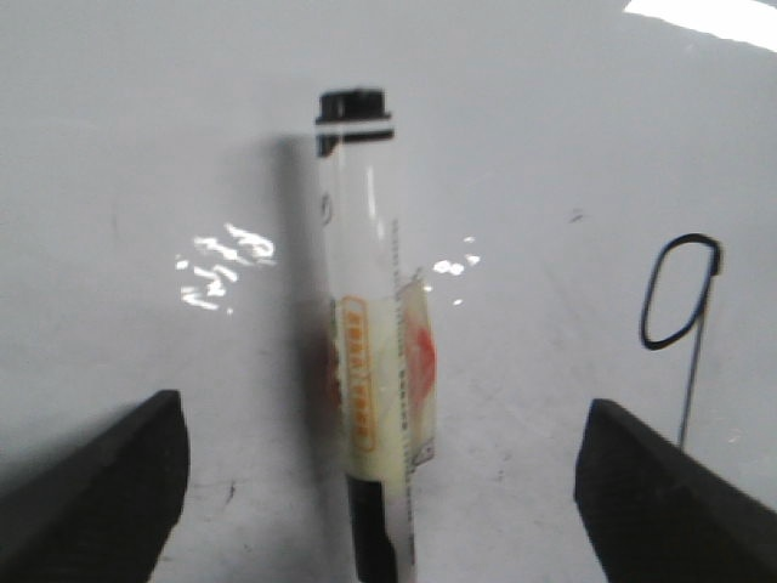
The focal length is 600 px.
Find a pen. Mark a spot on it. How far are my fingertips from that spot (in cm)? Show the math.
Where the fingertips would meet: at (387, 437), depth: about 11.6 cm
Pen: at (355, 128), depth: about 11.2 cm
Ahead = object depth - fingertip depth = 11.2 - 11.6 = -0.4 cm
Right of the fingertips: about -0.6 cm
Down from the fingertips: about -5.9 cm
Total distance = sqrt(ahead^2 + right^2 + down^2) = sqrt((-0.4)^2 + (-0.6)^2 + (-5.9)^2) = 5.9 cm
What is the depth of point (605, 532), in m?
0.10
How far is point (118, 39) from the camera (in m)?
0.11
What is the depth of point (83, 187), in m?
0.11
